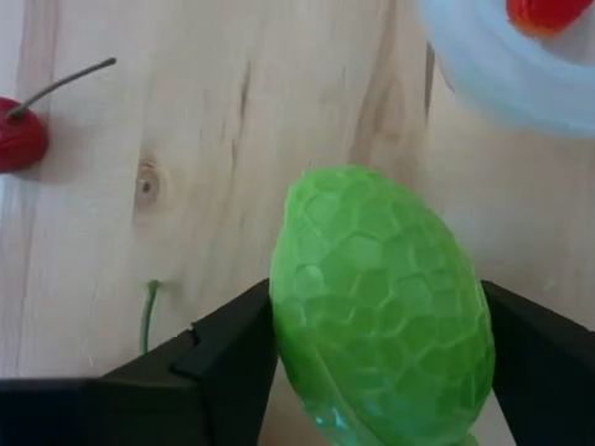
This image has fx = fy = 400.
d(the bumpy green plastic fruit @ (381, 323), the point at (472, 358)) ... 2 centimeters
the point at (148, 301) → the point at (311, 42) length ... 9 centimeters
nearest to cam (the bumpy green plastic fruit @ (381, 323)|the point at (311, 42)) ... the bumpy green plastic fruit @ (381, 323)
the point at (472, 358) camera distance ... 7 centimeters
depth reading for the point at (148, 301) ... 13 centimeters
d(the point at (548, 315), the point at (58, 323)) ... 14 centimeters
nearer of the point at (548, 315) and the point at (58, 323) ... the point at (548, 315)
the point at (593, 170) distance to camera ... 11 centimeters
